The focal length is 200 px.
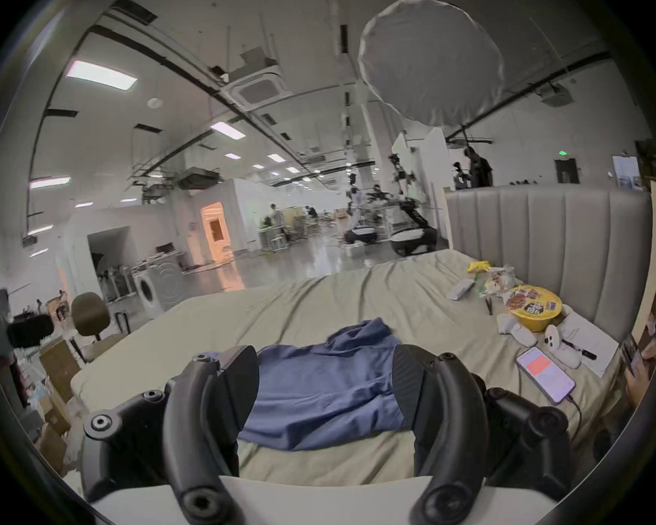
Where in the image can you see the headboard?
(545, 243)

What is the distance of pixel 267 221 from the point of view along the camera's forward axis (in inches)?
254.55

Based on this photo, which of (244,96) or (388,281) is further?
(244,96)

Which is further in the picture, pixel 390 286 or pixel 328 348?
pixel 390 286

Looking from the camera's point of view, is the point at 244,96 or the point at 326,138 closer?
the point at 244,96

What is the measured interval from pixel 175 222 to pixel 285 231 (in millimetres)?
4639

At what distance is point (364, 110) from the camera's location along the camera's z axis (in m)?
5.17

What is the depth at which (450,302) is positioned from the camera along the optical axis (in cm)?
59.6

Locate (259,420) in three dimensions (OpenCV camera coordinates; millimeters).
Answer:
(-141, 327, 320)

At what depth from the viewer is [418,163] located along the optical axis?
3.57 metres

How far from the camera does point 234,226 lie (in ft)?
22.88

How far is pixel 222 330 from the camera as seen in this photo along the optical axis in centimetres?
74.4

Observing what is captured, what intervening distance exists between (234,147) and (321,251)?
236.84 inches

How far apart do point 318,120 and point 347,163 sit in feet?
7.30

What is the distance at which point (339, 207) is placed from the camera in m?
7.37

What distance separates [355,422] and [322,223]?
7144 mm

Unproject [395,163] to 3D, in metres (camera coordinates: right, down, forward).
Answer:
(1.005, -1.476, 2.679)

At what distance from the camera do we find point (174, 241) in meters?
6.56
